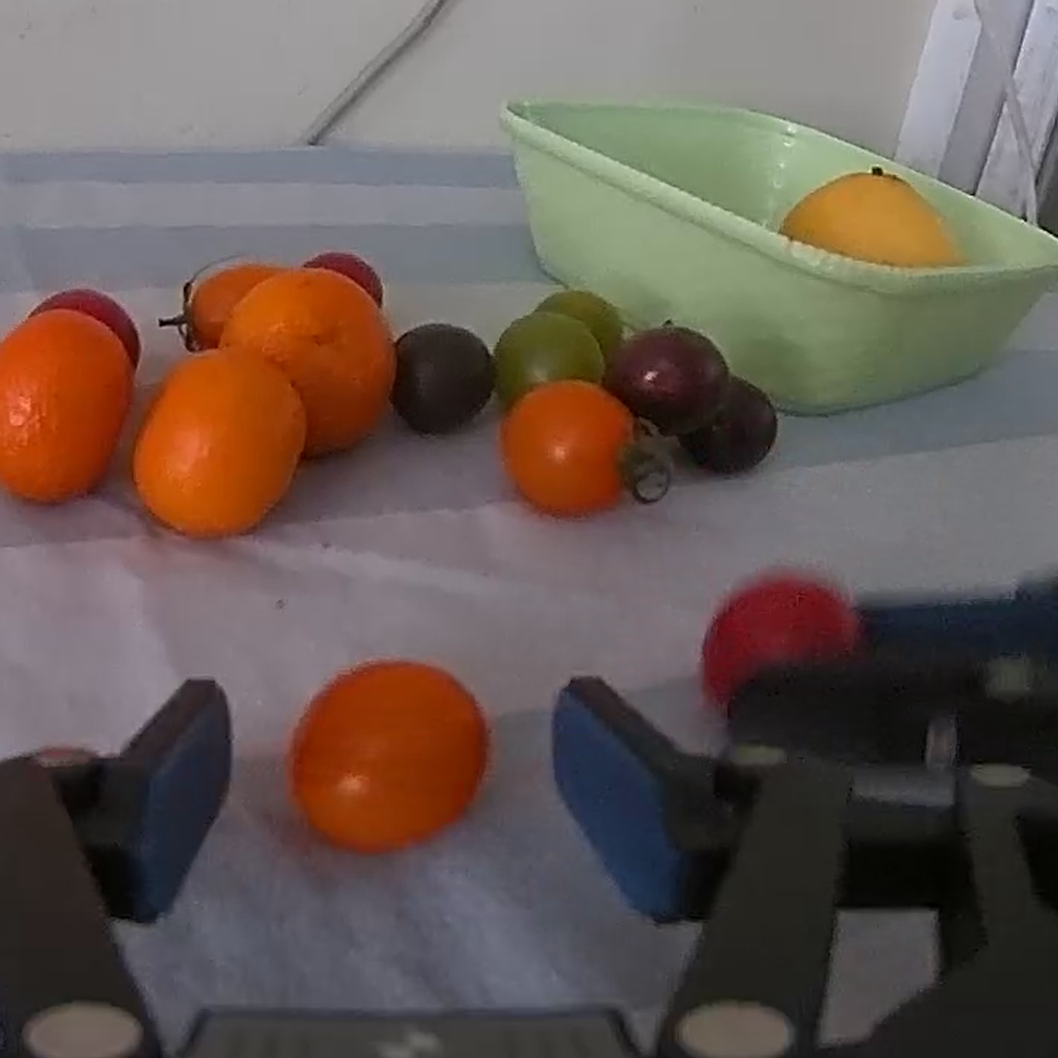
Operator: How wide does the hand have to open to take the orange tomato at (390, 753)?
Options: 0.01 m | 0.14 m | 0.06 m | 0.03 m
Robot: 0.03 m
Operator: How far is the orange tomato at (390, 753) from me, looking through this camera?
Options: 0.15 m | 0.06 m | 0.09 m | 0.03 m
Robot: 0.15 m
